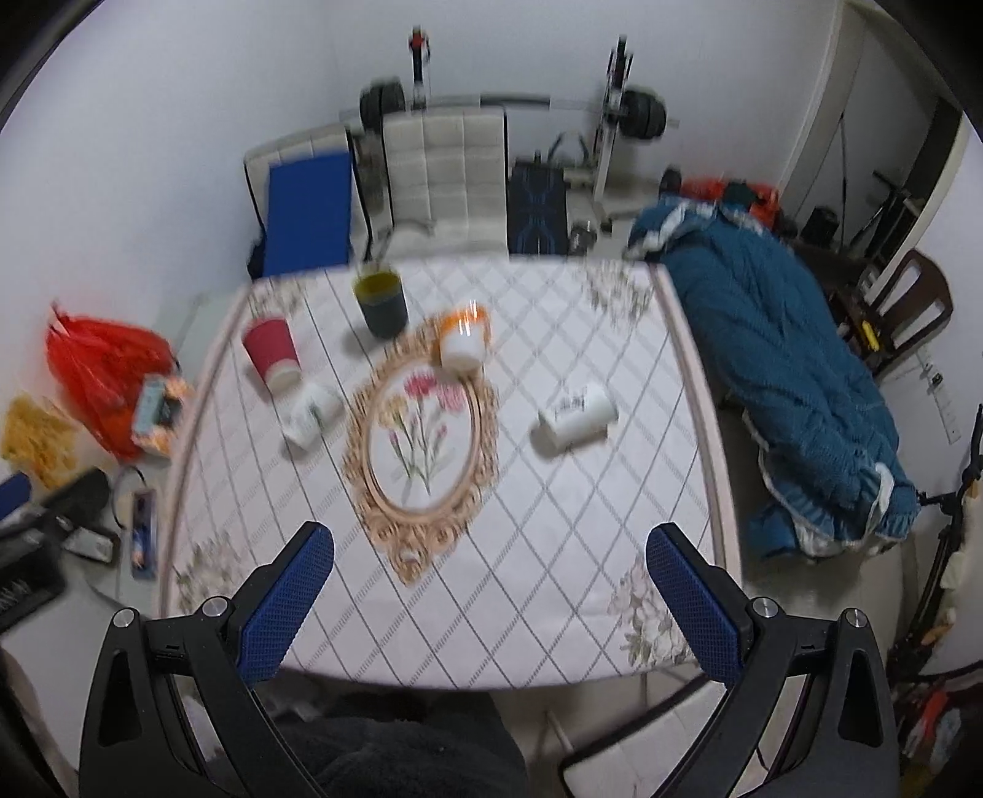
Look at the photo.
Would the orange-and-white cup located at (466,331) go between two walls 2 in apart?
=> no
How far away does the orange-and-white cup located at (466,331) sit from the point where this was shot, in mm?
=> Close to 525 mm.
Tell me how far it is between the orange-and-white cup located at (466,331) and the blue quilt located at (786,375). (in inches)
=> Approximately 43.0 in.
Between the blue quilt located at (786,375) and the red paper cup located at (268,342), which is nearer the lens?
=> It's the red paper cup.
